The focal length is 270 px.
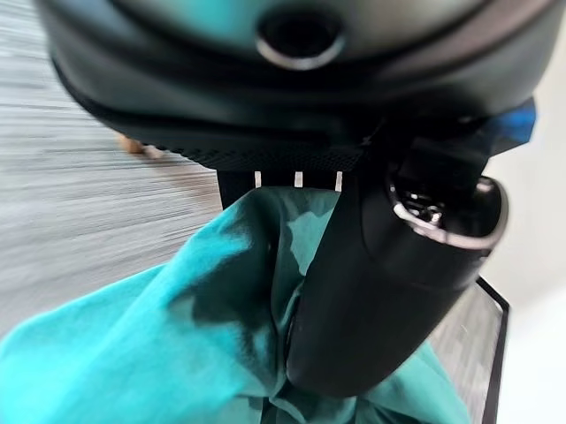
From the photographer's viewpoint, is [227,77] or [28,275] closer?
[227,77]

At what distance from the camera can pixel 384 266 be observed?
0.204ft

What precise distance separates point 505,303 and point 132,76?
1642 millimetres

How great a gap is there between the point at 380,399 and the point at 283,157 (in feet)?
0.306

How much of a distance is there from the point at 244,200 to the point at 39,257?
0.586 meters

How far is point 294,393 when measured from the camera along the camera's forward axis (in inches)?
3.67

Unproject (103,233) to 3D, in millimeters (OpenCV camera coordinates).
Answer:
(-401, 23, 560)

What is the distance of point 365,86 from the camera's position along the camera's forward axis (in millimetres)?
47

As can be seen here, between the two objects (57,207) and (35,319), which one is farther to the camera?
(57,207)

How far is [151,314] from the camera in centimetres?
9.4

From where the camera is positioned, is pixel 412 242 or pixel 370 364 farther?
pixel 370 364

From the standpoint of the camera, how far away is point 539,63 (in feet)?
0.155

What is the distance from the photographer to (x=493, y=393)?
2.805ft

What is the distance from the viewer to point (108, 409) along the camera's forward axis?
8.5cm

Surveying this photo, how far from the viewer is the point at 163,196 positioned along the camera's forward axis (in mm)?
688

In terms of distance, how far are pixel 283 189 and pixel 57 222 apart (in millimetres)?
632

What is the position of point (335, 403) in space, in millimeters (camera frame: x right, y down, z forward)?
(14, 65, 96)
